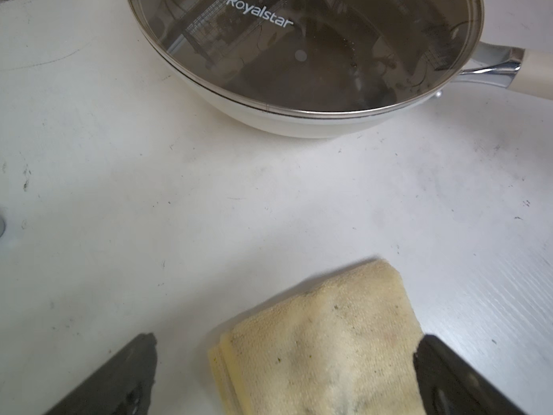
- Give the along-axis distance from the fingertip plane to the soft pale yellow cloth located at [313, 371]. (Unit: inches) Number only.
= 2
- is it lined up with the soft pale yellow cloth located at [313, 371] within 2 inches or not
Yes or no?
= no
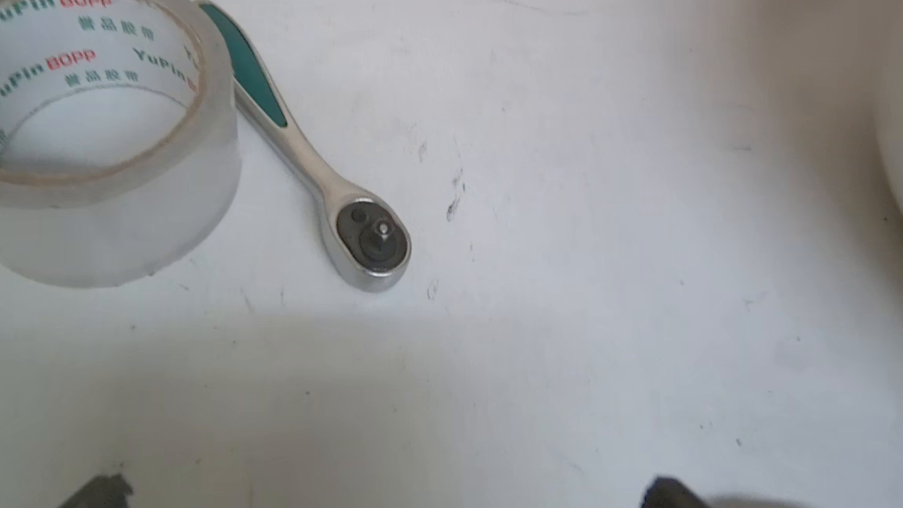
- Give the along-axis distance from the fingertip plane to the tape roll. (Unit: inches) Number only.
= 6
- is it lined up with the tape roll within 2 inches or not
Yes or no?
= no
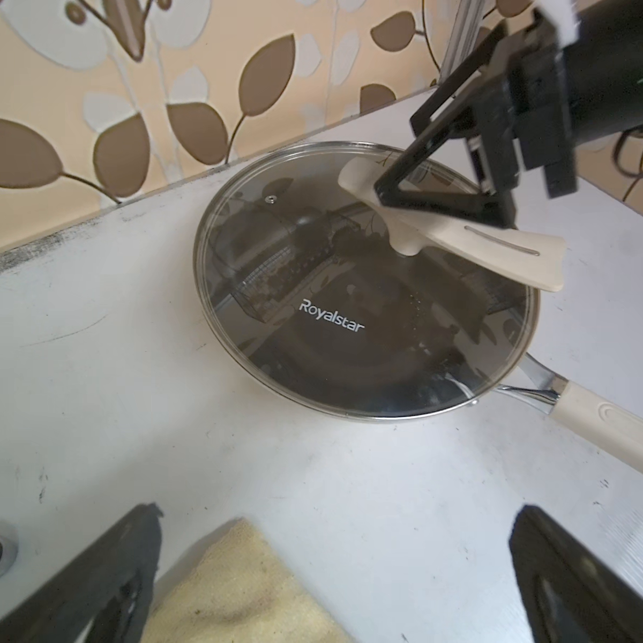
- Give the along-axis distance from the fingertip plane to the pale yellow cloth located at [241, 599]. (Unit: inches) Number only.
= 3
